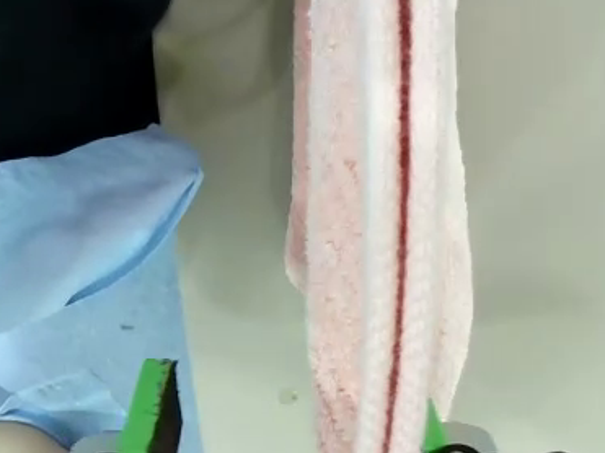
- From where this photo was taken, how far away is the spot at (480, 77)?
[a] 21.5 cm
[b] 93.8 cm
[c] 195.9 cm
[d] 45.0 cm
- d
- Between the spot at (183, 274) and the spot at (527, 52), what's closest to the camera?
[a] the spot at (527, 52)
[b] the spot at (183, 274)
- a
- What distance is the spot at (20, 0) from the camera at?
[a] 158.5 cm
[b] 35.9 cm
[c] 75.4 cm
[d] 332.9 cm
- b
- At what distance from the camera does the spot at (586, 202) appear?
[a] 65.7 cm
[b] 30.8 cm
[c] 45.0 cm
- c
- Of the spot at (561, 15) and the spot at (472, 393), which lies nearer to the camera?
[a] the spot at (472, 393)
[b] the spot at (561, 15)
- b
